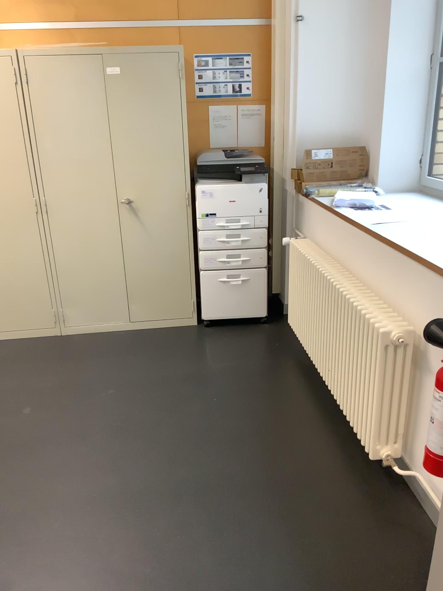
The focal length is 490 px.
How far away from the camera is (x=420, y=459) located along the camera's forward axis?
2023 millimetres

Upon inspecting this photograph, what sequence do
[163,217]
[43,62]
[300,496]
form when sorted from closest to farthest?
1. [300,496]
2. [43,62]
3. [163,217]

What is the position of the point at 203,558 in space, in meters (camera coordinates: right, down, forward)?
(-0.06, 0.96, 1.75)

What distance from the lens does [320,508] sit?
196 centimetres

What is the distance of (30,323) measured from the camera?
140 inches

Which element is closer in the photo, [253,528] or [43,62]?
[253,528]

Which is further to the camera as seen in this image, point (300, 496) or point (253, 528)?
point (300, 496)

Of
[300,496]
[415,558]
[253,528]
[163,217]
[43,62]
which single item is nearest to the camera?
[415,558]

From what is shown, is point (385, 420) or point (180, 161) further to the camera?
point (180, 161)

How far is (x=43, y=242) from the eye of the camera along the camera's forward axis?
3375 millimetres

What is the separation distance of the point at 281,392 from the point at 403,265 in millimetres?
1111

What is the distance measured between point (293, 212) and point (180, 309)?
1.11 meters

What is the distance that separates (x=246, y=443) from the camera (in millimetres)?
2363

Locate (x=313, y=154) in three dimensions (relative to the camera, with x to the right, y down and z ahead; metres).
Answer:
(0.65, -0.93, 3.40)

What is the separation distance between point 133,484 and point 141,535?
0.93 feet

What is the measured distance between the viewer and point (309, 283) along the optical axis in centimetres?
286

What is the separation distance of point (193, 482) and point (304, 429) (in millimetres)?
642

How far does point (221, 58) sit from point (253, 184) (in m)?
1.02

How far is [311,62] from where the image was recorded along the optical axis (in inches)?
130

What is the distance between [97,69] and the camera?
305 cm

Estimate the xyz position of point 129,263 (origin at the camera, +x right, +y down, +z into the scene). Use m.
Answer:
(-0.65, -0.18, 3.49)

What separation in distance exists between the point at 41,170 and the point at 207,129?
1.27 metres

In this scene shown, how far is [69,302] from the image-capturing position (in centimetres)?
355
